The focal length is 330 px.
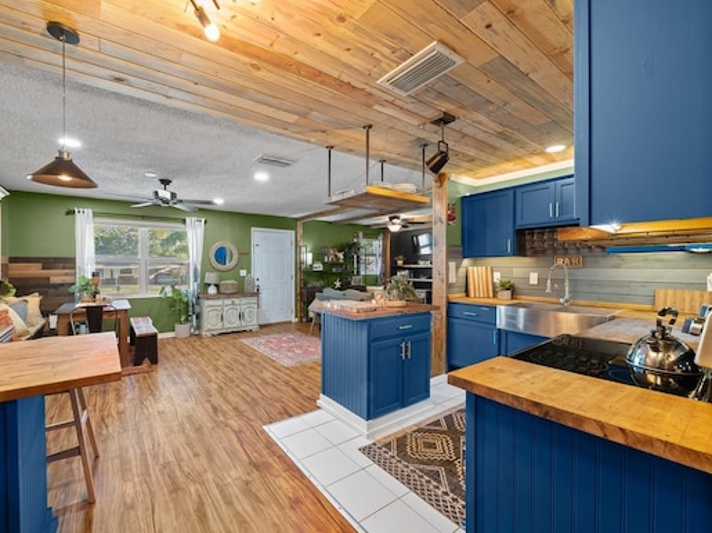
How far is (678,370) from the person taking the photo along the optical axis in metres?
1.29

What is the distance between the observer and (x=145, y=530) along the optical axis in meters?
1.60

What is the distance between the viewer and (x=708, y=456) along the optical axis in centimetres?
76

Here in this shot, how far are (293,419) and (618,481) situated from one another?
2364 mm

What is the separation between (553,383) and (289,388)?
2869mm

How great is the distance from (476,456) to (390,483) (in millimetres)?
1082

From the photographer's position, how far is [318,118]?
8.07 feet

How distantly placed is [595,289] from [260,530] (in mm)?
3812

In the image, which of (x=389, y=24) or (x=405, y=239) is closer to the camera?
(x=389, y=24)

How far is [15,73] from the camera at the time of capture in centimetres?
177

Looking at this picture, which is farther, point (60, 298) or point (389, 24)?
point (60, 298)

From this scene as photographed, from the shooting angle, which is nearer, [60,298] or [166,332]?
[60,298]

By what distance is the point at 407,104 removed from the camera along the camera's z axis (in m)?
2.34

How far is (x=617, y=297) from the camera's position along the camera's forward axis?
3.61 m

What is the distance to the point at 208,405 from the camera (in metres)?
3.04

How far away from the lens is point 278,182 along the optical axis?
174 inches

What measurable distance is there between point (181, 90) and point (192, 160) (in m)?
1.63

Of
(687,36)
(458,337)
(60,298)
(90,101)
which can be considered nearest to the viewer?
(687,36)

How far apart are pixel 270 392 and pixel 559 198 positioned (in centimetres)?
366

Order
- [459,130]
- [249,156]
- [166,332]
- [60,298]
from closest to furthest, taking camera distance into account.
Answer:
[459,130] → [249,156] → [60,298] → [166,332]

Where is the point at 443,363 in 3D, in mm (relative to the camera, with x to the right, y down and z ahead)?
(996, 1151, 4043)

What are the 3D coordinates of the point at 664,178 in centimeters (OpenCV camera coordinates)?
(81, -23, 96)

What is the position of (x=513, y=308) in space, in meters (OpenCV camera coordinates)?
(1.61, 0.44, 3.62)
